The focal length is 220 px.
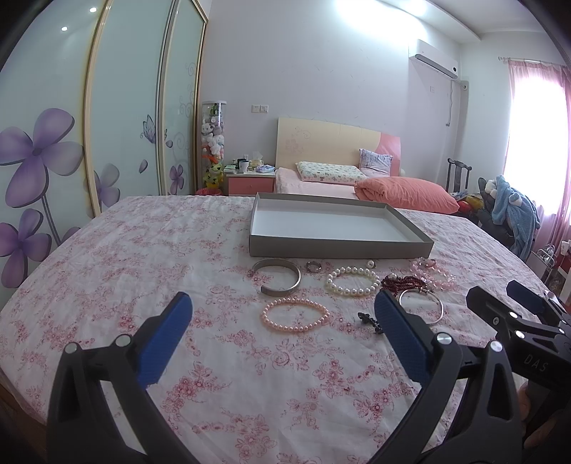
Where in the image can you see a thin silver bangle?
(434, 309)

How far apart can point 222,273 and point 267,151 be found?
7.164ft

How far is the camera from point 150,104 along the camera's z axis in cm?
106.8

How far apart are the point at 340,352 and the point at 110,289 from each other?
286 mm

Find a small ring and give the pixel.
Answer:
[314,266]

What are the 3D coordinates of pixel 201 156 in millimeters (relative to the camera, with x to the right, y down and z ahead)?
(-914, -844, 2185)

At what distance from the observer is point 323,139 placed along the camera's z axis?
217.4 centimetres

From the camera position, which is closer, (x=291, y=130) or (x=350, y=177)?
(x=350, y=177)

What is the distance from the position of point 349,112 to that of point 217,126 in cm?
143.4

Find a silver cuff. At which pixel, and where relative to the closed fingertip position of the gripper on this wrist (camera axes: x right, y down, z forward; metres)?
(296,277), offset (0.016, 0.024, 0.158)

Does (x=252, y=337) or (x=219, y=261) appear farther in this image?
(x=219, y=261)

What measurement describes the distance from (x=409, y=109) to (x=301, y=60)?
145.8 cm

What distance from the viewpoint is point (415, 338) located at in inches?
2.59

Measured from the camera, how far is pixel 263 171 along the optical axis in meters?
2.080

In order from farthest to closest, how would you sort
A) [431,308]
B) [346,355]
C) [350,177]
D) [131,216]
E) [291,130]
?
[291,130], [350,177], [131,216], [431,308], [346,355]

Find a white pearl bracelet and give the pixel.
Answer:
[353, 282]

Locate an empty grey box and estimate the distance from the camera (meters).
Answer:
(339,246), 0.318 meters

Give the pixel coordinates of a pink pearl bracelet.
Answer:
(296, 314)

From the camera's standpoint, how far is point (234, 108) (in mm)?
2007

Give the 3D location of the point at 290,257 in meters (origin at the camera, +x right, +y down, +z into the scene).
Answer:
(0.009, 0.036, 0.324)

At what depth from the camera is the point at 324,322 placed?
8.62 inches

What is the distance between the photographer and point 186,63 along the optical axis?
1.402 m

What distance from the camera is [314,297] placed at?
25.6cm
